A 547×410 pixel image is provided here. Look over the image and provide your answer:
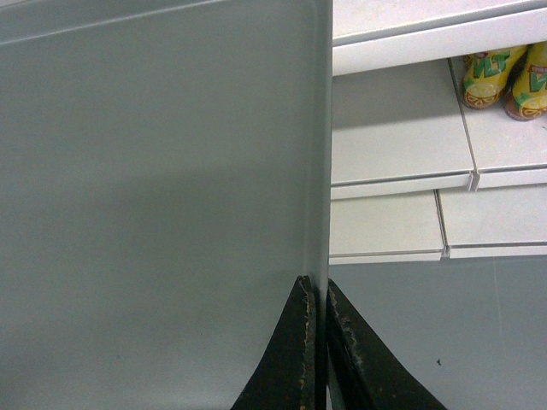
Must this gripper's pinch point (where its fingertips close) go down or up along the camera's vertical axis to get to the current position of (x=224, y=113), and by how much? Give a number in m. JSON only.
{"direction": "up", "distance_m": 0.063}

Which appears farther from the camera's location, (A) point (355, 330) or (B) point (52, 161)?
(B) point (52, 161)

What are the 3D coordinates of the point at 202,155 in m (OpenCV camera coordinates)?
(-0.030, -0.022, 0.136)

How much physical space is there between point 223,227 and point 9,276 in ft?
0.304

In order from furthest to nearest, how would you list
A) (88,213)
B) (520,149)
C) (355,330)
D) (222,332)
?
(520,149)
(88,213)
(222,332)
(355,330)

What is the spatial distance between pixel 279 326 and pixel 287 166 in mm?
64

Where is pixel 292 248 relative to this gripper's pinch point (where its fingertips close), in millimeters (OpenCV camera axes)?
(-5, -11, 11)

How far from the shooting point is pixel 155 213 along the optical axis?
0.132 meters

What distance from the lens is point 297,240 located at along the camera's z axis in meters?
0.113

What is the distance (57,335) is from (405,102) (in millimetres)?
657

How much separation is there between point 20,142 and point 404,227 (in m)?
0.762

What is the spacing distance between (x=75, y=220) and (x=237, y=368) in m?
0.091

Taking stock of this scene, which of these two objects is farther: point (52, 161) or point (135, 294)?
point (52, 161)

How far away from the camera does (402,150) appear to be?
1.984 ft

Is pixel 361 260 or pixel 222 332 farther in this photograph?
pixel 361 260

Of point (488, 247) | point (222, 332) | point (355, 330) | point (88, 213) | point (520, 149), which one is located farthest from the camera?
point (488, 247)

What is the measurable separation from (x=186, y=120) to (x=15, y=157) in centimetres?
9.1

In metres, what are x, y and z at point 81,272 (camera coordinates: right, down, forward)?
(-0.075, 0.024, 0.129)

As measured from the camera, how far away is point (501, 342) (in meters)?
0.792

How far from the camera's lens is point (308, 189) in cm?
11.9

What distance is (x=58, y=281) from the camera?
0.130 metres

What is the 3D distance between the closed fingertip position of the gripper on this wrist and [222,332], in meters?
0.032

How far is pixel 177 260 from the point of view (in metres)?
0.122

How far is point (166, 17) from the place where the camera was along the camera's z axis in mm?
168

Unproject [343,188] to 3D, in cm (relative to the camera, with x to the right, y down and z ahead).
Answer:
(11.2, -4.0, 60.7)

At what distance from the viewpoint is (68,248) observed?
0.135 m

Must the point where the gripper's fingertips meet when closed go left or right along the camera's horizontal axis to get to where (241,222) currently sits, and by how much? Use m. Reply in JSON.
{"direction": "left", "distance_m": 0.023}
